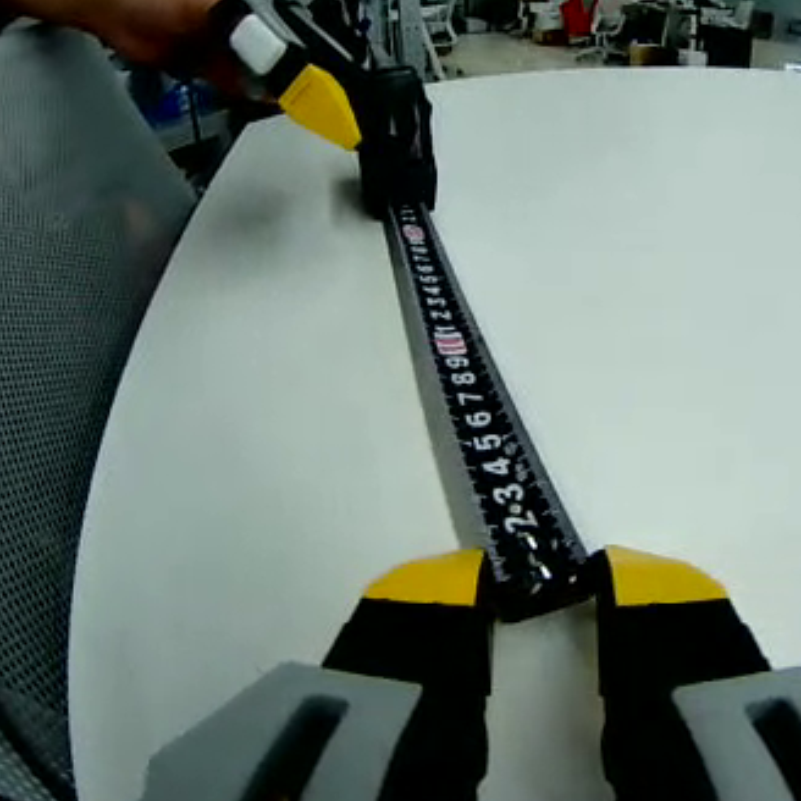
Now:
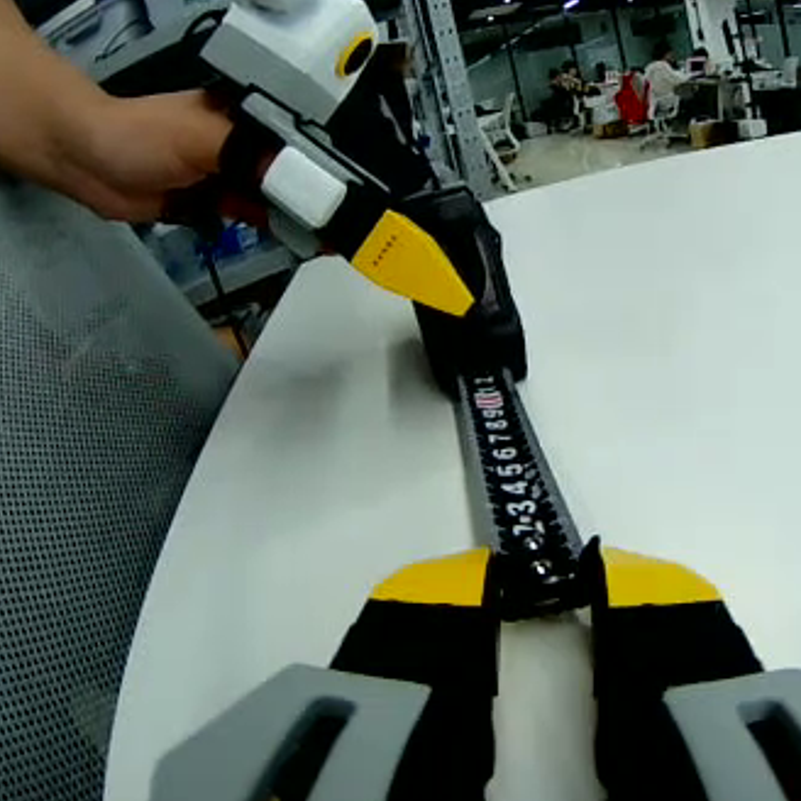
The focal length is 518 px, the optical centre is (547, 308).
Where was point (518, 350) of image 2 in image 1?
[430, 187]
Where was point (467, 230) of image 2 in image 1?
[408, 100]
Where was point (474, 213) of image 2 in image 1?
[416, 89]
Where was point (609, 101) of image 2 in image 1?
[554, 9]
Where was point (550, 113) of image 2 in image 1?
[493, 12]
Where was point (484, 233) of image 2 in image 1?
[421, 104]
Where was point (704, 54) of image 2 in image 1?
out of view
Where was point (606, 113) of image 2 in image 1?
[550, 20]
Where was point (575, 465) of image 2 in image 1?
[461, 265]
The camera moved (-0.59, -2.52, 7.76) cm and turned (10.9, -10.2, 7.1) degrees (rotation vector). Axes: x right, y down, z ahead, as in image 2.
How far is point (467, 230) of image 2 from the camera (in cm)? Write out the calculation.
Same point in image 1: (408, 100)
Lens distortion: too large to triangulate
Depth: about 22.7 cm
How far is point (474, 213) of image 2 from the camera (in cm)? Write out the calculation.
Same point in image 1: (416, 89)
Lens distortion: too large to triangulate
Depth: about 23.0 cm
